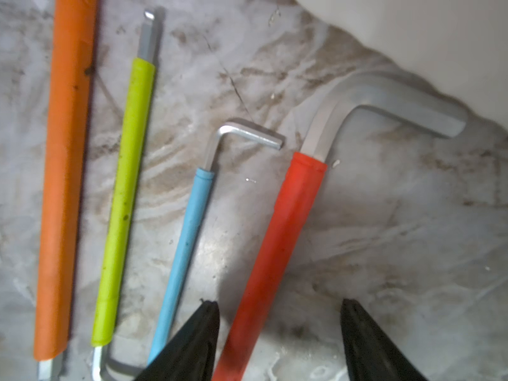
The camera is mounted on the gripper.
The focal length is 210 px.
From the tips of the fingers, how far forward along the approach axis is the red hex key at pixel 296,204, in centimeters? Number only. 0.7
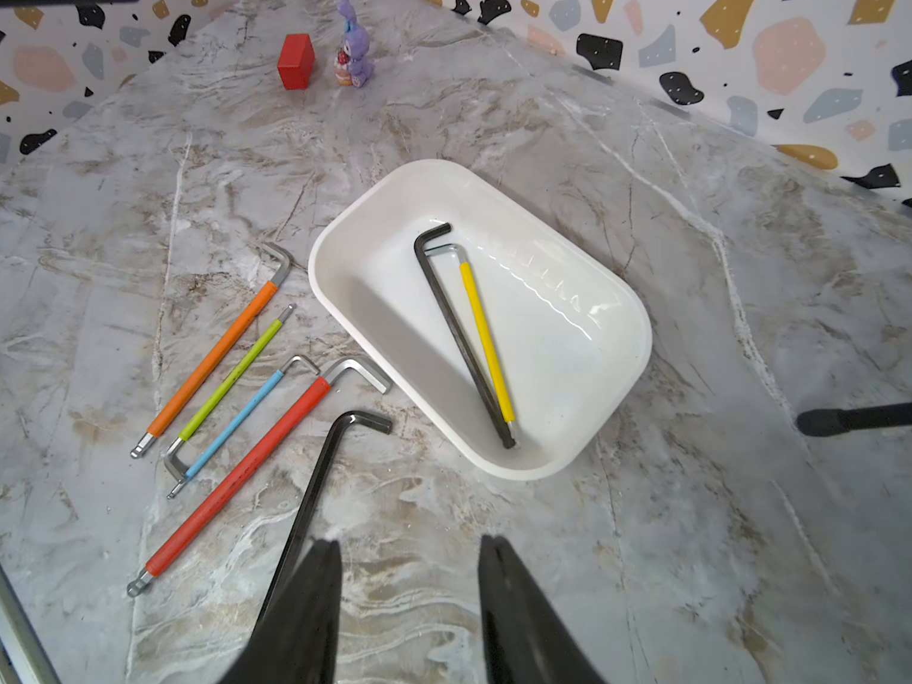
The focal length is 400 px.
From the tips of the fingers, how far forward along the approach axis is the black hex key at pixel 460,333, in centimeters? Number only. 24.7
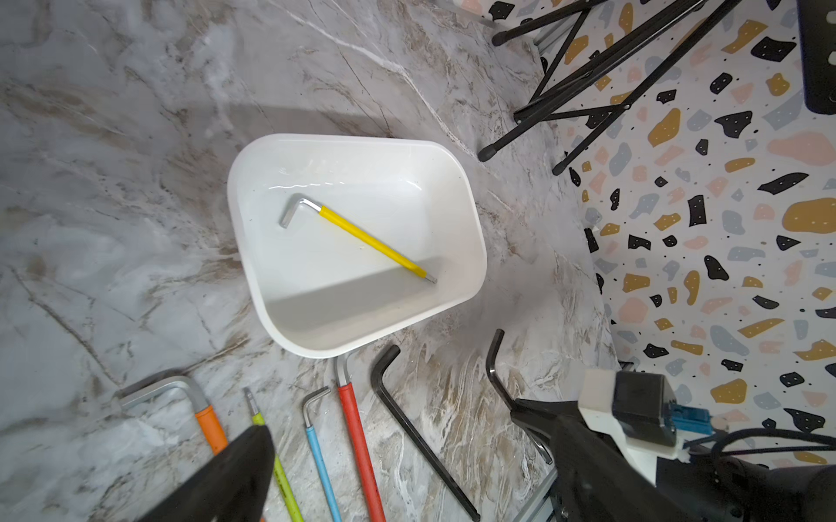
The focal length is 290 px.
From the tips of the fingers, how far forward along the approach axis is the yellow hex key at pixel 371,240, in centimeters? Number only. 23.1
